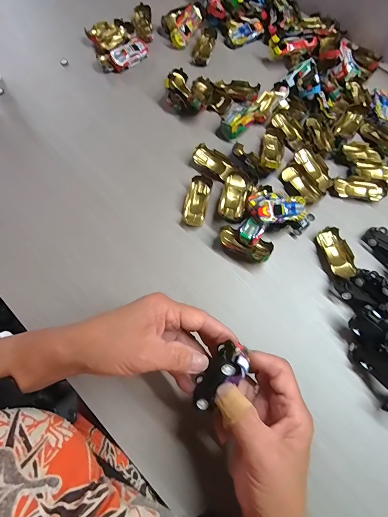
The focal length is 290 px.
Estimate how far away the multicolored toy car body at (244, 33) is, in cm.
45.9
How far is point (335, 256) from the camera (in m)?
0.335
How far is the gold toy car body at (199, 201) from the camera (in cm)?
35.9
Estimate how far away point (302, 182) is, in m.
0.366
